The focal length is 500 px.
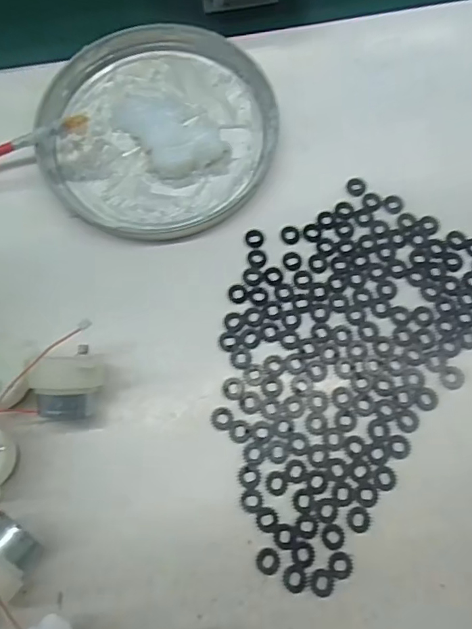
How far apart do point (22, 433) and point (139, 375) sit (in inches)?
2.35

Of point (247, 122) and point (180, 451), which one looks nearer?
point (180, 451)

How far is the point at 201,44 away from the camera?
0.291 metres

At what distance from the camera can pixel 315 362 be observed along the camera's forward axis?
238 millimetres

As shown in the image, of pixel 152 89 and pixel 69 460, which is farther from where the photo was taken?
pixel 152 89

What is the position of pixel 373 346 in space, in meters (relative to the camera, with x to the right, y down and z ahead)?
(0.067, 0.016, 0.240)

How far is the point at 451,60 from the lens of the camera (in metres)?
0.286

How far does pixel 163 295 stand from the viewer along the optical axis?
255mm

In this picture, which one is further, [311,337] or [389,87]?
[389,87]

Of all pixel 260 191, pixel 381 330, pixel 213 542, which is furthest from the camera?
pixel 260 191

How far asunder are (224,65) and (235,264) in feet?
0.415

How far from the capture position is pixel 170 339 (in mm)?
248

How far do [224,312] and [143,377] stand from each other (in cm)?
5.1

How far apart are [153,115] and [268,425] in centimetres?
18.3

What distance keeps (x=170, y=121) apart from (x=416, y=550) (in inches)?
9.74

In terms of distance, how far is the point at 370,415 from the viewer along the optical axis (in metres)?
0.230

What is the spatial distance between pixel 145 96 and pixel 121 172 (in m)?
0.051

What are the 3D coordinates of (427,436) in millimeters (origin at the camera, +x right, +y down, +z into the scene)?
(87, 56, 226)

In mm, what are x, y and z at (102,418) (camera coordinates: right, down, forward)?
(-63, 49, 235)

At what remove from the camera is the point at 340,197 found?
0.265m

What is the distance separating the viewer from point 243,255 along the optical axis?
0.257 metres

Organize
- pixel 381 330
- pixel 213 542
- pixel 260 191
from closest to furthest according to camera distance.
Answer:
pixel 213 542
pixel 381 330
pixel 260 191

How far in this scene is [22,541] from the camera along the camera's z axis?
201 millimetres
